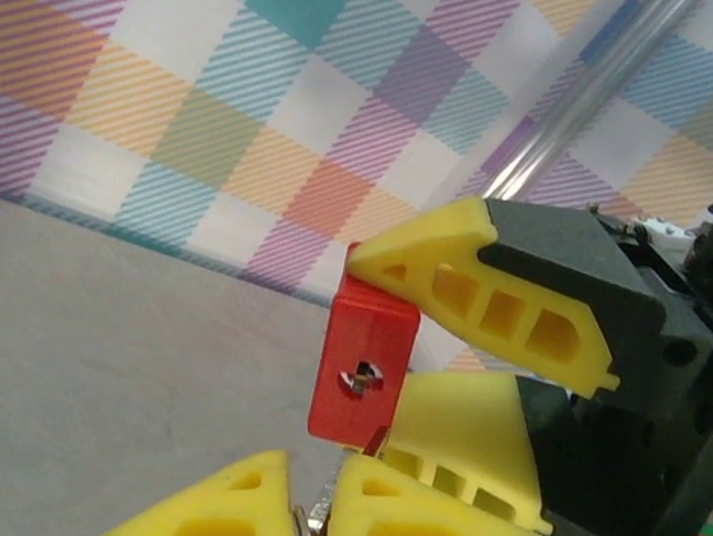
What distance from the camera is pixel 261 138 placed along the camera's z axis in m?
0.626

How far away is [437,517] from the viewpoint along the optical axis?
2.87 inches

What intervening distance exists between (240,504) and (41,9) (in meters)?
0.513

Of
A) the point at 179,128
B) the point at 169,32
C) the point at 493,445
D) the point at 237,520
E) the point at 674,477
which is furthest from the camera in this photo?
the point at 179,128

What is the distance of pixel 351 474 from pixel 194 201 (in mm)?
586

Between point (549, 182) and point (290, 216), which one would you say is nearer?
point (290, 216)

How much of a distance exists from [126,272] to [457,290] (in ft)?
1.558

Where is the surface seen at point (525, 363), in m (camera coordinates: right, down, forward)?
(0.037, 0.021, 0.133)

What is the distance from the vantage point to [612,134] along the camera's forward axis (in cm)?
75.0

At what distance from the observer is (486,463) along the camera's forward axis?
0.484 ft

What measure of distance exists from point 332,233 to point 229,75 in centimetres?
25.3

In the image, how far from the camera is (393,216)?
786 mm

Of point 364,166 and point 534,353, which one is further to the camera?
point 364,166

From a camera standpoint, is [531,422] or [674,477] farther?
[531,422]

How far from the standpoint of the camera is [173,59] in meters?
0.533

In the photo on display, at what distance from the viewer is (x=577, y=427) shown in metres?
0.165

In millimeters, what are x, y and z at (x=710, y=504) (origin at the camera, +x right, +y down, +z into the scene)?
(73, 49, 127)

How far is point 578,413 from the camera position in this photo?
172mm

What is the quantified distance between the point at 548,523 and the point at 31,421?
329 mm

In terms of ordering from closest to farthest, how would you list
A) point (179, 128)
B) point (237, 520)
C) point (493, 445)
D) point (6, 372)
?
point (237, 520) → point (493, 445) → point (6, 372) → point (179, 128)

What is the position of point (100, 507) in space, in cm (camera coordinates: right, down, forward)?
(-15.2, 14.3, 34.2)

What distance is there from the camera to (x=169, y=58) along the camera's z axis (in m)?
0.530

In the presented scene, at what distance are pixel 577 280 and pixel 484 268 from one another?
1.9 centimetres
